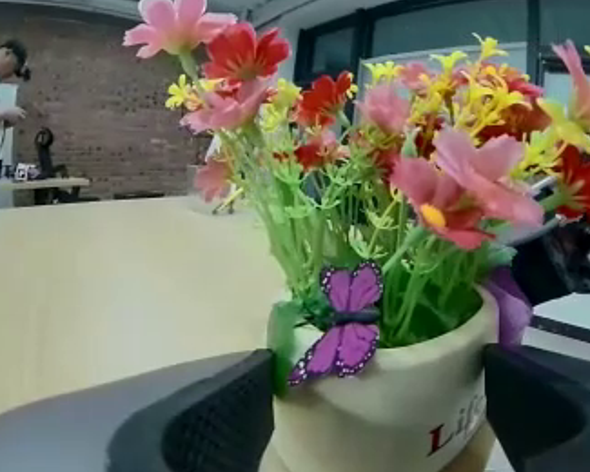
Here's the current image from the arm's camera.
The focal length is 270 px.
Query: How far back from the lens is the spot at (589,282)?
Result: approximately 131 mm
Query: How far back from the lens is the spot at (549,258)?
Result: approximately 156 mm
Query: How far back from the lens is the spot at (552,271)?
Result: approximately 156 mm
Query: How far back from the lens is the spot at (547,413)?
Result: approximately 49 mm
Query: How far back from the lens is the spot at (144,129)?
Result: approximately 3224 mm
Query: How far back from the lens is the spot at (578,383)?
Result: approximately 43 mm
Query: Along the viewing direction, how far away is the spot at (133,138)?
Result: approximately 3190 mm
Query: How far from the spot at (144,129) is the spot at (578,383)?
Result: approximately 3949 mm
